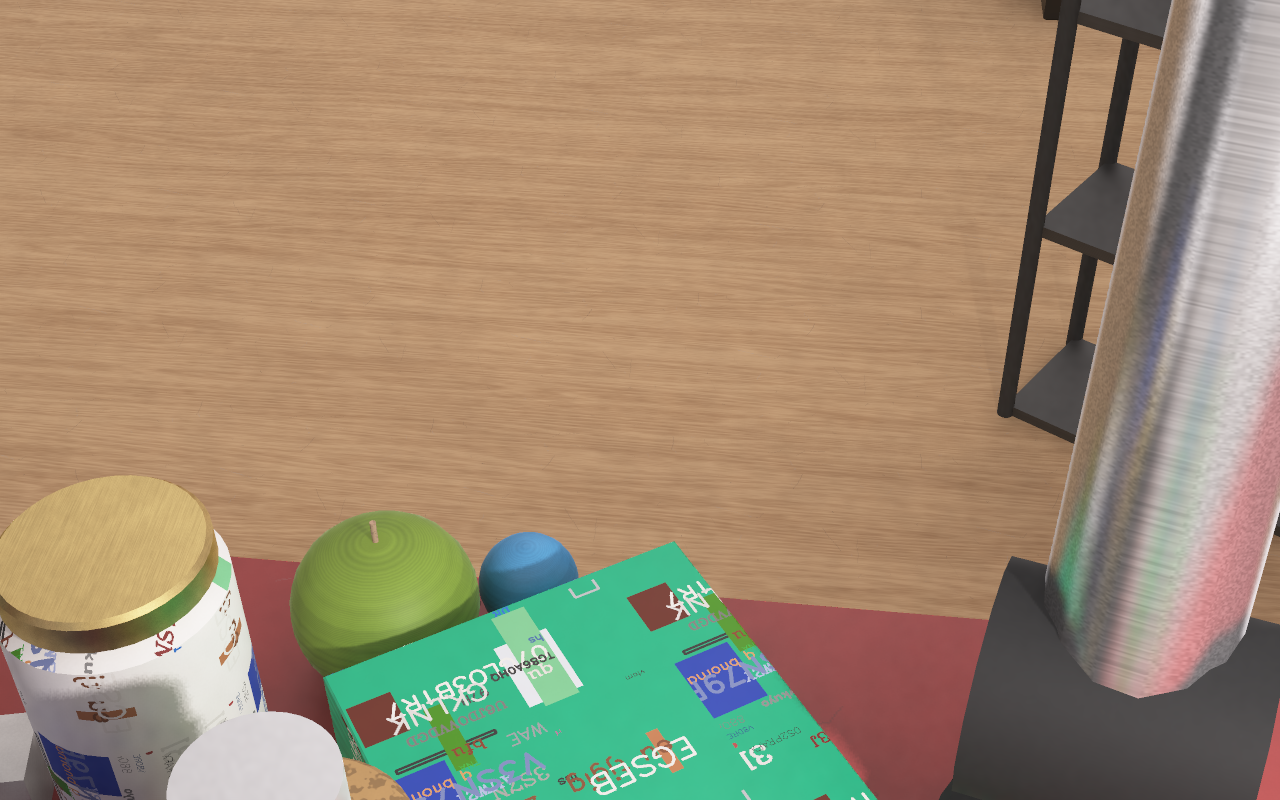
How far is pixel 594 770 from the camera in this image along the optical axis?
58.3 cm

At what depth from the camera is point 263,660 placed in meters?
0.704

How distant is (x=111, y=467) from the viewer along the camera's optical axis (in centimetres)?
201.4

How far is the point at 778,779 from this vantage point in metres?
0.579

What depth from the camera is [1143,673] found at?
19.42 inches

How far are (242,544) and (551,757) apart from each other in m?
1.387

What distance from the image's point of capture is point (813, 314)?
223.0 cm

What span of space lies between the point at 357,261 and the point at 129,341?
334mm

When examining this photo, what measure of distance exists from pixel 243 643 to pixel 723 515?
1347 mm

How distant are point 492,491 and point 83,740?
54.72 inches

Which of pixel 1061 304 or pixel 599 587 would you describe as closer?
pixel 599 587

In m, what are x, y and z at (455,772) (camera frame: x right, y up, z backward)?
(-0.065, -0.131, -0.584)

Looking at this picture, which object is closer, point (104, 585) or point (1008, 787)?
point (1008, 787)

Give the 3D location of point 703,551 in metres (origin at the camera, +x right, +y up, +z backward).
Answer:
(0.072, -0.173, -1.886)

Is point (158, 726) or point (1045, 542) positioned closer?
point (158, 726)

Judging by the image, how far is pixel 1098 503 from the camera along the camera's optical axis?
0.486m

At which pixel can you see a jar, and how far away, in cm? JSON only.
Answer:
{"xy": [122, 633], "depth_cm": 55.3}

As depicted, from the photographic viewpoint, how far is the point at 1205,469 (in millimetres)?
465
